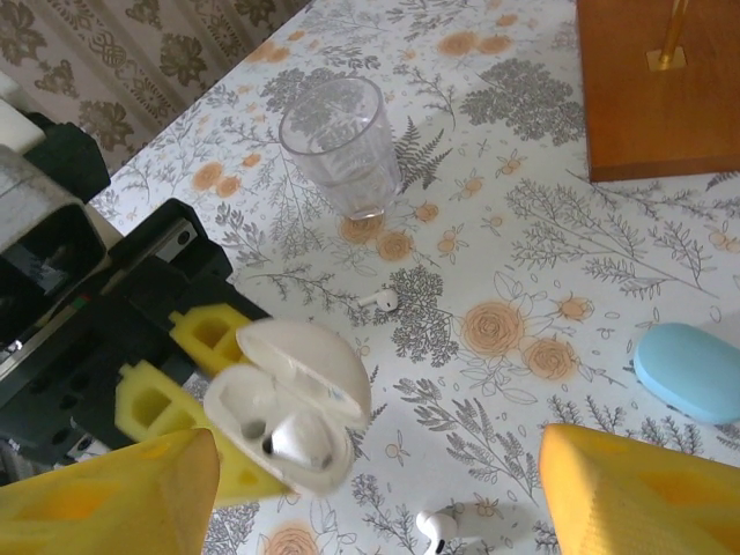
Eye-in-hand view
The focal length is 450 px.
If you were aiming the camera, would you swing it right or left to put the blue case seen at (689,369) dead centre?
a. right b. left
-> a
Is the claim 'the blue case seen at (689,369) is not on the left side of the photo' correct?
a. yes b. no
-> a
